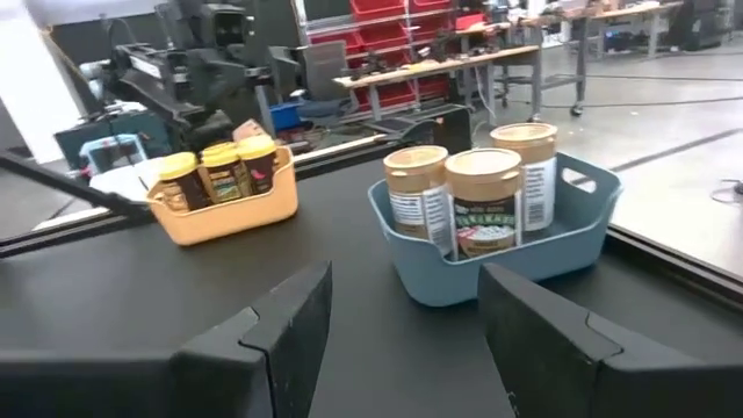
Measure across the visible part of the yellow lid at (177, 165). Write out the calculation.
Real span ≈ 4.8 cm
Opposite edges: (159, 170), (196, 161)
Apparent span = √((196 - 159)² + (170 - 161)²) = 38 px
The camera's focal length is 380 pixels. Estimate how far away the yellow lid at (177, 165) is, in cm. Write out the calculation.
Distance from the camera = focal length × real span / apparent span = 380 × 4.8 / 38 = 48.0 cm
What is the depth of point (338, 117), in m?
3.81
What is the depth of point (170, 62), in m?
0.43
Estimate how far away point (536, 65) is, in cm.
350.0
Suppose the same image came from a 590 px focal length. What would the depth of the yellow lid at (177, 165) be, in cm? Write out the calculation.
Distance from the camera = focal length × real span / apparent span = 590 × 4.8 / 38 = 74.5 cm
